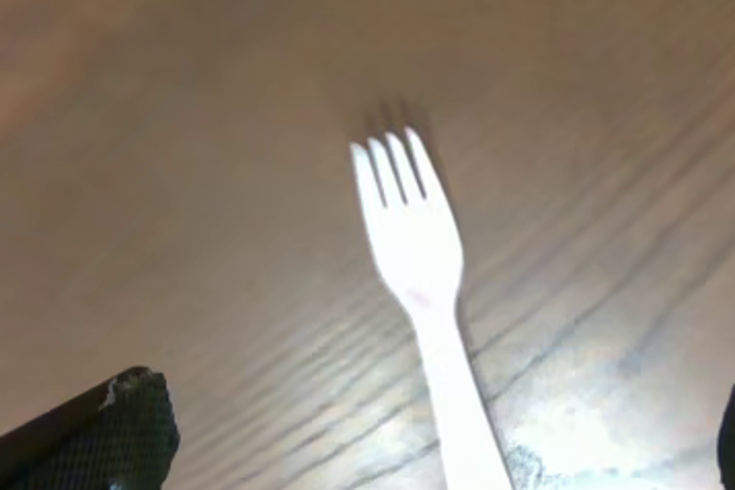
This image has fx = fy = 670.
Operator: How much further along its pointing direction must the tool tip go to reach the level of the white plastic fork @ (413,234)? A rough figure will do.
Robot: 0.10 meters
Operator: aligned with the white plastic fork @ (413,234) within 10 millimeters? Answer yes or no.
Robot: no
